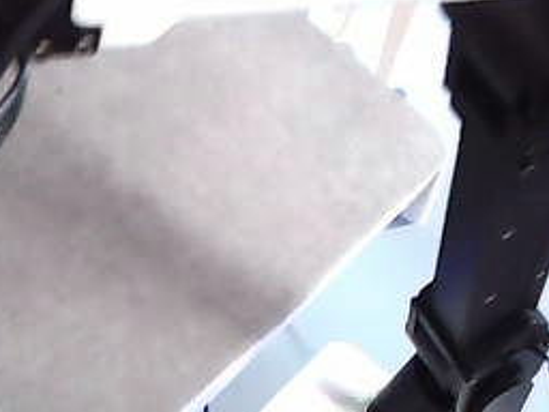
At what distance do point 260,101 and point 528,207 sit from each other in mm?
460

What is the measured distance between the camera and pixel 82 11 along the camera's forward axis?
262mm

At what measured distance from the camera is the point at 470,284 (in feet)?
1.692

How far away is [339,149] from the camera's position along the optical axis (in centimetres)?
90.4

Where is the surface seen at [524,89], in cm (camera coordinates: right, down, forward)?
(9.9, -4.6, 40.4)

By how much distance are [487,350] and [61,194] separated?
1.020 feet

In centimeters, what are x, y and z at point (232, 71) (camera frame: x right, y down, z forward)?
(-3.9, -12.1, 90.2)

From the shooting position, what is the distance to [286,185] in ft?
2.703

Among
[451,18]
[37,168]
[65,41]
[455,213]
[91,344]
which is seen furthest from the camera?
[37,168]

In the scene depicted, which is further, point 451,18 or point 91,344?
point 91,344

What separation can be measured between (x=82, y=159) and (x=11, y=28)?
473 mm

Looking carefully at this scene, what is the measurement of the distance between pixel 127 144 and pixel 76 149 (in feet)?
0.158

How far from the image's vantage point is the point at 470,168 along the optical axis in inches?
18.31

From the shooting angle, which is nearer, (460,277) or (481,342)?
(460,277)

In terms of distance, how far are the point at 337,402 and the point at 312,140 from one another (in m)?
0.293

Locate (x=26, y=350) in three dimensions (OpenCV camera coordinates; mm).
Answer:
(-149, 87, 572)

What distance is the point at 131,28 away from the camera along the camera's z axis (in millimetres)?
275

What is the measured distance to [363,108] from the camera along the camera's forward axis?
974mm

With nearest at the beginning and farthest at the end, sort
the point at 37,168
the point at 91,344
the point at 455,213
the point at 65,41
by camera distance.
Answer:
the point at 65,41 → the point at 455,213 → the point at 91,344 → the point at 37,168

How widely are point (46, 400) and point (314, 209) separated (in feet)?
1.091

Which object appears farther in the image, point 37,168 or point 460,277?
point 37,168

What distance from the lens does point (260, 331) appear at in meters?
0.686

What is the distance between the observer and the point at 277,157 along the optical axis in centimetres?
84.6
